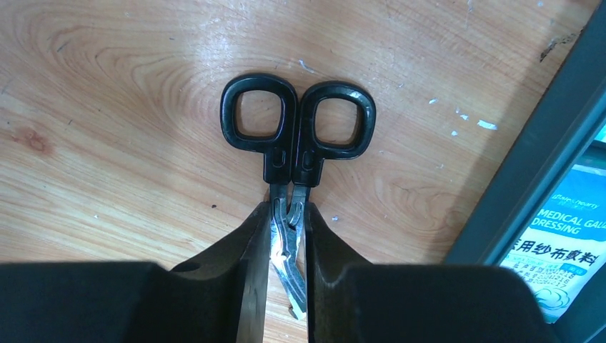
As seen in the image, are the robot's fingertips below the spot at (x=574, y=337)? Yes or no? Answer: No
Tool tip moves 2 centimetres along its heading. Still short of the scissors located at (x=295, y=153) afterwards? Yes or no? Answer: No
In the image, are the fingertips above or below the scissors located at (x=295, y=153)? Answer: Below
